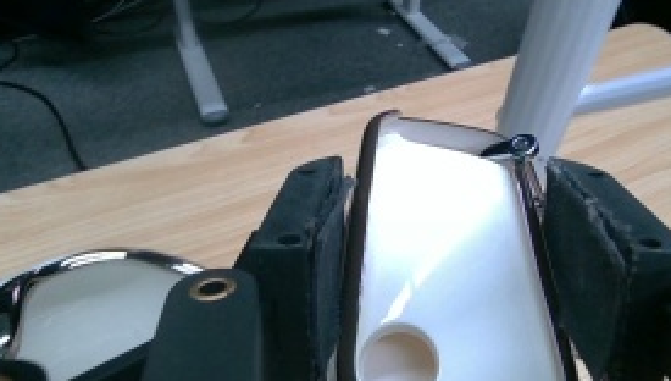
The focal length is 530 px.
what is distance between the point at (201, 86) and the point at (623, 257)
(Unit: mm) About 1509 millimetres.
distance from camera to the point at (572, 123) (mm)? About 429 millimetres.
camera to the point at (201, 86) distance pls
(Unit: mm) About 1492 millimetres.
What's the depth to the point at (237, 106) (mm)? About 1491 millimetres.
